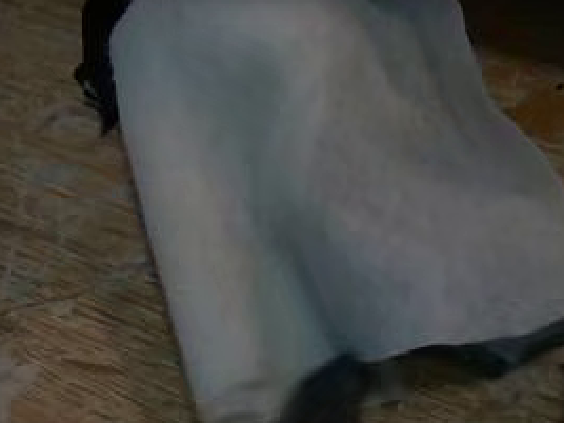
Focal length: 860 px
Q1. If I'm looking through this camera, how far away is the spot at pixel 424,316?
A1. The spot at pixel 424,316 sits about 4.2 in away.

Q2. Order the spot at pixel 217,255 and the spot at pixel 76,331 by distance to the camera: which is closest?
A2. The spot at pixel 217,255 sits closer.

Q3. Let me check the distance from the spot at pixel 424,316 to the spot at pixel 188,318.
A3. They're about 1.3 in apart.

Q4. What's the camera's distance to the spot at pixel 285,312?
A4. That's 4.6 in.

